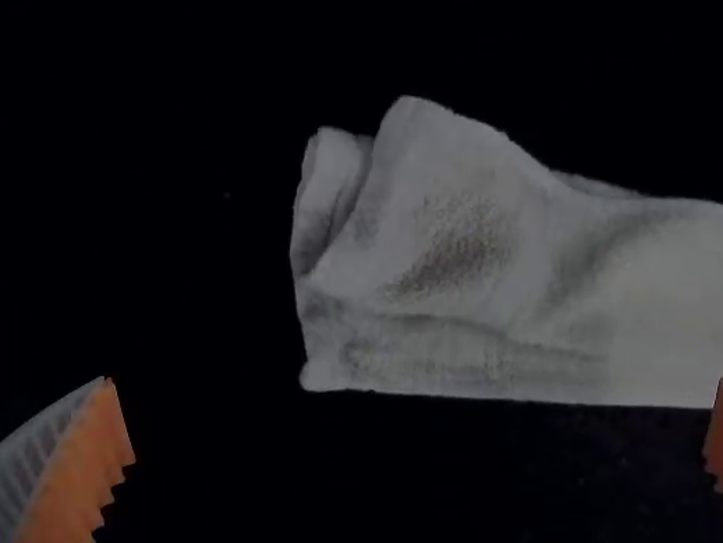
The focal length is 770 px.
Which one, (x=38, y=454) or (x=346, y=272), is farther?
(x=346, y=272)

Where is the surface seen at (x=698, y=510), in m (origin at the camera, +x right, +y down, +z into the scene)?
(0.167, 0.121, 0.338)

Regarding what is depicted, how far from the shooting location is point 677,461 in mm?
338

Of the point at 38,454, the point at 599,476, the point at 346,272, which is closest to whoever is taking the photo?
the point at 38,454

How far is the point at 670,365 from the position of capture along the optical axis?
1.068 feet

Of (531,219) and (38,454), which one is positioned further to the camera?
(531,219)

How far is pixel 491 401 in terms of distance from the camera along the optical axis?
31.8 centimetres

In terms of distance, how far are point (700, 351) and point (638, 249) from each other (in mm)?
66

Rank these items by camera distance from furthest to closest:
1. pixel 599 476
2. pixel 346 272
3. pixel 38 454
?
pixel 599 476
pixel 346 272
pixel 38 454

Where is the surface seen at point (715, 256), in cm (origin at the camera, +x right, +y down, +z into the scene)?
(15.6, -0.7, 31.0)

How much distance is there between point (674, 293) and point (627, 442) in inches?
2.94

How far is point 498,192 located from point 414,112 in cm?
4.5

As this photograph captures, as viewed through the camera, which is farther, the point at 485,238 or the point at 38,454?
the point at 485,238

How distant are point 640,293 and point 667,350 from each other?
1.41 inches

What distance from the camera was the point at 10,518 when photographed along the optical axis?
8.9 cm

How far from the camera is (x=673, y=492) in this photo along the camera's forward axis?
0.336m

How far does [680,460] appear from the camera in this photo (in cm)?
33.9

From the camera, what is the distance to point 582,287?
0.304m

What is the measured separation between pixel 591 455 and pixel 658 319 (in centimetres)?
6.9

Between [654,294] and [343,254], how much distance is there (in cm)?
13.5

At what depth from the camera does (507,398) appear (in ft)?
1.045

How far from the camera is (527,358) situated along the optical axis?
317 millimetres

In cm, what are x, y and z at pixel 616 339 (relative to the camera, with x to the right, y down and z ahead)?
(10.9, 2.9, 31.6)
